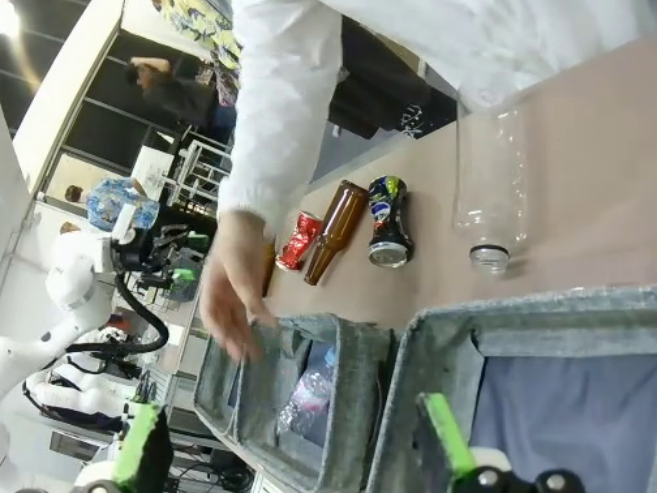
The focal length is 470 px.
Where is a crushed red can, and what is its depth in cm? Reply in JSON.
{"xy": [290, 258], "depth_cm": 94.2}
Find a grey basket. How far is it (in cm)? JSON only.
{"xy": [322, 472], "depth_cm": 49.9}
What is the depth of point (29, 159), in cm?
478.4
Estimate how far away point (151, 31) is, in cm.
521.0
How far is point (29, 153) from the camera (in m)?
4.781
